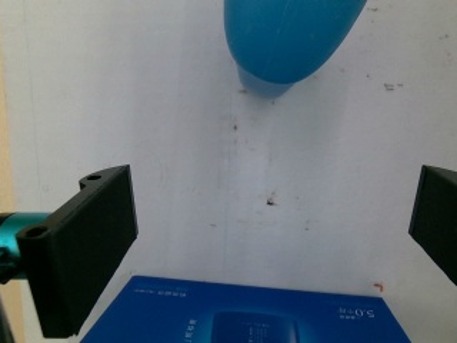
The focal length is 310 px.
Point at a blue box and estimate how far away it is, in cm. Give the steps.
Location: (164, 310)
Edge pixels: (107, 309), (387, 309)
Size in pixels = 387 - 107 = 280 px
Actual size ≈ 24.1 cm
Distance = focal length × actual size / size in pixels = 310 × 24.1 / 280 = 26.7 cm
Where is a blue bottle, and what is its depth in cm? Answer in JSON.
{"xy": [286, 33], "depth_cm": 10.8}
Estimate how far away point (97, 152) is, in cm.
28.2
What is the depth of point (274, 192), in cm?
28.3
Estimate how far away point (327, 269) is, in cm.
29.4
